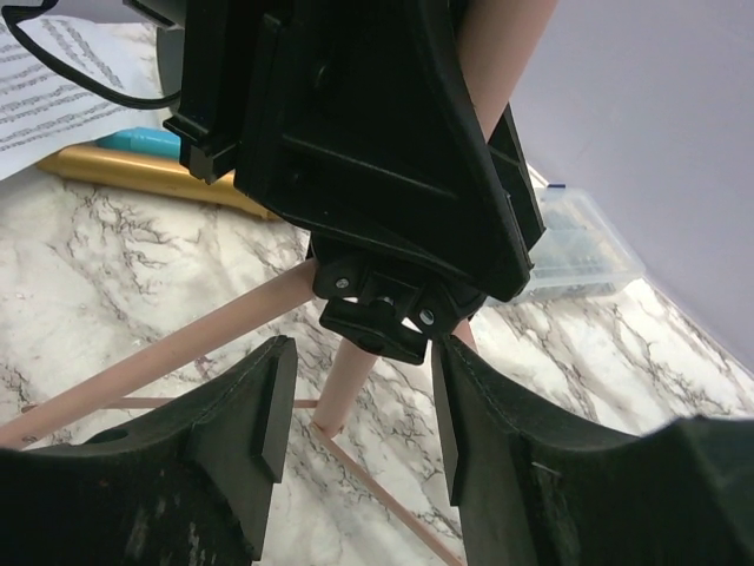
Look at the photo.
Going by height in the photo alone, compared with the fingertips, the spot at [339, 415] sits lower.
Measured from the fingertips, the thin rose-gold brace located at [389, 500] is 21 cm away.
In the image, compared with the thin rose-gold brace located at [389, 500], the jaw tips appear higher.
